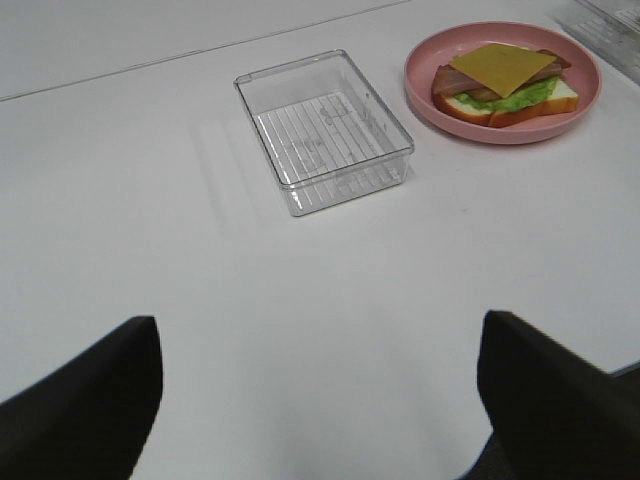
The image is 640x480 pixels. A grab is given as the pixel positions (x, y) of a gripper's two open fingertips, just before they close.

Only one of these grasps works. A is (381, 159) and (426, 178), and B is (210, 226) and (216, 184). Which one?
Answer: A

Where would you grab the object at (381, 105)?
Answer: [[353, 126], [410, 128]]

